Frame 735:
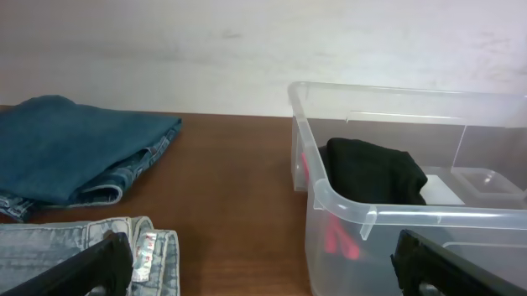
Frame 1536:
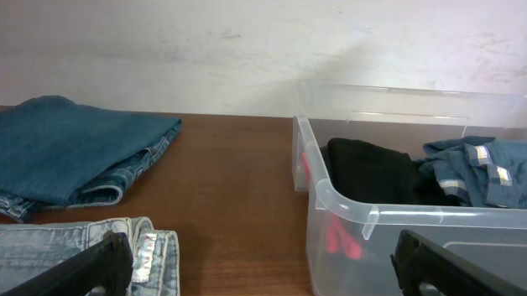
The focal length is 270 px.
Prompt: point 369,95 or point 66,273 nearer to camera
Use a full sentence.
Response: Out of point 369,95 and point 66,273, closest to the camera is point 66,273.

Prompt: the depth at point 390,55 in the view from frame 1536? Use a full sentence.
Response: From where the picture was taken, point 390,55 in the view from frame 1536 is about 57.3 cm away.

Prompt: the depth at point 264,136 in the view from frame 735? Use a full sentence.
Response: Looking through the camera, point 264,136 in the view from frame 735 is about 54.5 cm away.

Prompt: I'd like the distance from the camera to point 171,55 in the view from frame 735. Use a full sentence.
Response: The distance between the lens and point 171,55 in the view from frame 735 is 54.9 cm.

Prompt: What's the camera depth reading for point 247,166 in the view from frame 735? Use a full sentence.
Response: Relative to the camera, point 247,166 in the view from frame 735 sits at a depth of 44.6 cm.

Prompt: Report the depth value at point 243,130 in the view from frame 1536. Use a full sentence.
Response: Point 243,130 in the view from frame 1536 has a depth from the camera of 56.1 cm.

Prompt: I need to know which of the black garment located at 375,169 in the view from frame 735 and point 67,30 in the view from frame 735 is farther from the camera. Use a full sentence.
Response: When the black garment located at 375,169 in the view from frame 735 and point 67,30 in the view from frame 735 are compared by camera distance, the farther is point 67,30 in the view from frame 735.

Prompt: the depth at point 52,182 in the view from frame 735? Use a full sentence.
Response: Seen from the camera, point 52,182 in the view from frame 735 lies at a depth of 30.6 cm.

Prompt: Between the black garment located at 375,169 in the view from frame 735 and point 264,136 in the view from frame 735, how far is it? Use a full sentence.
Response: The 3D distance between point 264,136 in the view from frame 735 and the black garment located at 375,169 in the view from frame 735 comes to 24.6 cm.

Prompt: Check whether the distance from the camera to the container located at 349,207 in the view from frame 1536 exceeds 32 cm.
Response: no

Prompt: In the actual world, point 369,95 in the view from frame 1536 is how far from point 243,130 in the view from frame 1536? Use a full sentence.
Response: In the real scene, point 369,95 in the view from frame 1536 and point 243,130 in the view from frame 1536 are separated by 25.6 cm, point to point.

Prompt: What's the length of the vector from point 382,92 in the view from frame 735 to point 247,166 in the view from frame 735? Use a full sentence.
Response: distance from point 382,92 in the view from frame 735 to point 247,166 in the view from frame 735 is roughly 23.2 cm

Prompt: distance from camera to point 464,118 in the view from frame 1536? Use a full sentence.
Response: From where the picture was taken, point 464,118 in the view from frame 1536 is about 42.2 cm away.

